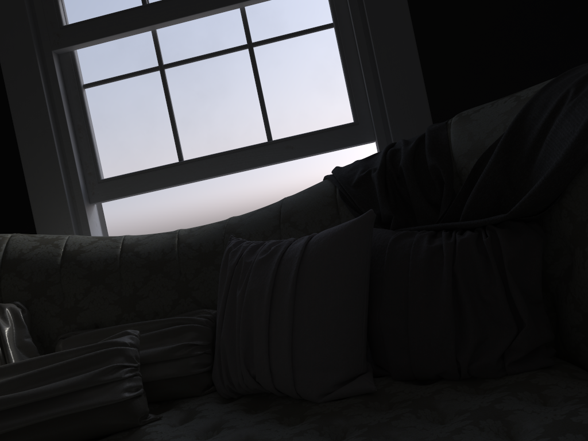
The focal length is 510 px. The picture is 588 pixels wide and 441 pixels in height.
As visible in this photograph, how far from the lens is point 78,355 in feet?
4.57

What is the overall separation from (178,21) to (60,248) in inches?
45.8

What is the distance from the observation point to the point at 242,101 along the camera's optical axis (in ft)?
7.70

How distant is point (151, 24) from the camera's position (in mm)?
2295

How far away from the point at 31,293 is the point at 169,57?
124 cm

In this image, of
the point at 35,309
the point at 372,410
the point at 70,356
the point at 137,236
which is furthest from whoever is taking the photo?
the point at 137,236

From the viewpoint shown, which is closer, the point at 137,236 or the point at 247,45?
the point at 137,236

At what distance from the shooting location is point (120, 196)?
2384mm

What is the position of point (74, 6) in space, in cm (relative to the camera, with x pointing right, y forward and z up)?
(-101, 235, 104)

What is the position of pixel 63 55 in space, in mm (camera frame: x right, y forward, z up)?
(-1083, 2391, 820)

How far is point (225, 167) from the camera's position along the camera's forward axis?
2.33m

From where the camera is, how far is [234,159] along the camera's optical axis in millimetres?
2329

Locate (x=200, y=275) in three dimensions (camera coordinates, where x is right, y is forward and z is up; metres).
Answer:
(-0.31, 1.71, -0.15)

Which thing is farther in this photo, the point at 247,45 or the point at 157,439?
the point at 247,45

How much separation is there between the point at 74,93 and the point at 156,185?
22.9 inches

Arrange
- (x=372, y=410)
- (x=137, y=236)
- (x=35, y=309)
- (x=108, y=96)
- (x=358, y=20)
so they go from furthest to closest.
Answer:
(x=108, y=96) → (x=358, y=20) → (x=137, y=236) → (x=35, y=309) → (x=372, y=410)

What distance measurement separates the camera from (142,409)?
1.33m

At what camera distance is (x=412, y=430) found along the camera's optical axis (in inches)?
38.4

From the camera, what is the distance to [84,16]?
235cm

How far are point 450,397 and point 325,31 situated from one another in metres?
1.76

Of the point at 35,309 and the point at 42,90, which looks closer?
the point at 35,309

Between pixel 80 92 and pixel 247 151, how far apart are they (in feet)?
2.77

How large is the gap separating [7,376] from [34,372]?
0.29ft
